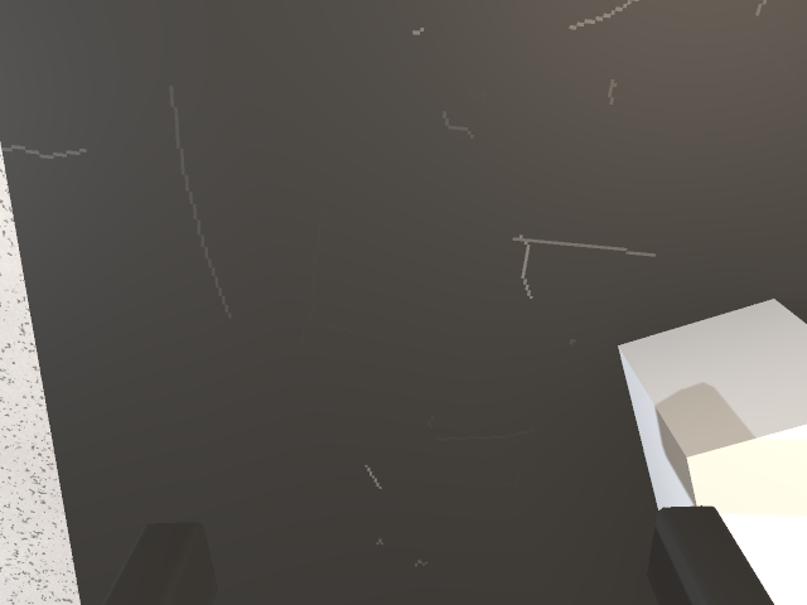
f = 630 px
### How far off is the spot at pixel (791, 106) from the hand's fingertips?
approx 4.4 in

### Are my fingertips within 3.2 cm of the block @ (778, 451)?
no

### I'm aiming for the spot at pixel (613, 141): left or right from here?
Right, as far as I can tell.

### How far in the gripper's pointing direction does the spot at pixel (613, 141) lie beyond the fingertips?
The spot at pixel (613, 141): 2.4 in.

